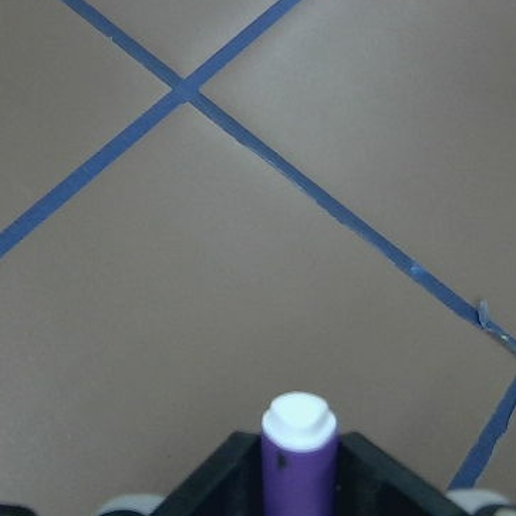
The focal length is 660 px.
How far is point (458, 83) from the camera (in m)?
0.424
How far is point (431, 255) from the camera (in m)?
0.367
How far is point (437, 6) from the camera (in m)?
0.450
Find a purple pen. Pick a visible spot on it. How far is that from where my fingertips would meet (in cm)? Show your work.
Where the fingertips would meet: pixel (293, 457), depth ≈ 16.0 cm
Purple pen: pixel (296, 475), depth ≈ 13.4 cm
Ahead = object depth − fingertip depth = 13.4 − 16.0 = -2.6 cm
Right of the fingertips ≈ -0.1 cm
Down from the fingertips ≈ -0.6 cm
Straight-line distance = √(ahead² + right² + down²) = √((-2.6)² + (-0.1)² + (-0.6)²) = 2.7 cm
